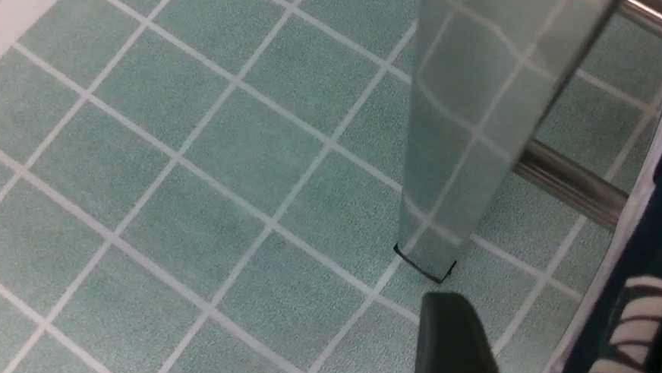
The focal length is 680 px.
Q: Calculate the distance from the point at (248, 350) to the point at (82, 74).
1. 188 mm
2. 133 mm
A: 2. 133 mm
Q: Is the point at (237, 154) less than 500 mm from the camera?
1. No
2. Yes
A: 2. Yes
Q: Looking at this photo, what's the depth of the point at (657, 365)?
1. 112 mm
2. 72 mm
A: 1. 112 mm
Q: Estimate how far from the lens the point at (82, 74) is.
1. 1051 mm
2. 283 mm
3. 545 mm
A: 2. 283 mm
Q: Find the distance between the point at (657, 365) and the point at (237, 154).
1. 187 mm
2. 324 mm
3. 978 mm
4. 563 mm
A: 1. 187 mm
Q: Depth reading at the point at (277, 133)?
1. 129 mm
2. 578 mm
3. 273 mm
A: 3. 273 mm
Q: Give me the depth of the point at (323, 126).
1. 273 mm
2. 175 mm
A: 1. 273 mm
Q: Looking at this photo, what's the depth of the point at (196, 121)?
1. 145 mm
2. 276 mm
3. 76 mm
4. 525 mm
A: 2. 276 mm
